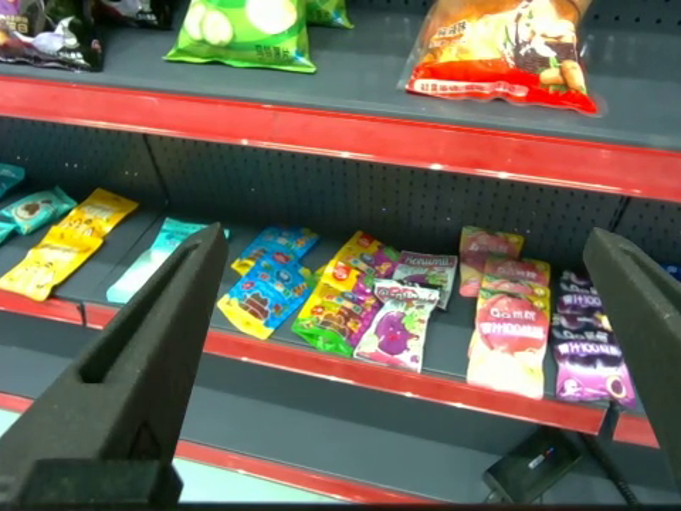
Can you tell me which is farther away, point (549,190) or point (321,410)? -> Point (321,410)
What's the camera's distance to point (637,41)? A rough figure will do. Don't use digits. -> Fifty-five centimetres
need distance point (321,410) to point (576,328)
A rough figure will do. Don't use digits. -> Fifty-nine centimetres
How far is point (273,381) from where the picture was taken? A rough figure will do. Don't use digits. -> One hundred eleven centimetres
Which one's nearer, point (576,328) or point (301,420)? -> Point (576,328)
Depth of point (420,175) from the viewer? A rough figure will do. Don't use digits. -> Eighty-one centimetres
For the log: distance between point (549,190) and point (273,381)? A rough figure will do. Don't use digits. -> Seventy-four centimetres
